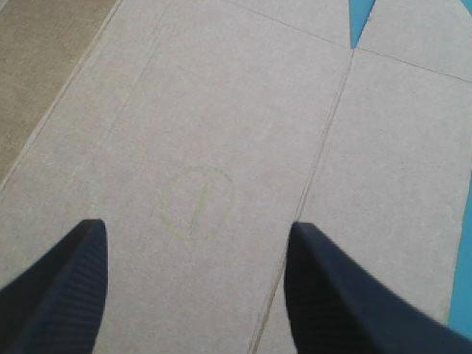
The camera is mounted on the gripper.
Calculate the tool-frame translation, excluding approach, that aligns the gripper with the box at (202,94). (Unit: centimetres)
Right 0.6 centimeters, down 2.9 centimeters

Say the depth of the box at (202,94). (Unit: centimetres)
Approx. 36.0 centimeters

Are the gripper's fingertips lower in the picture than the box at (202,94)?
Yes

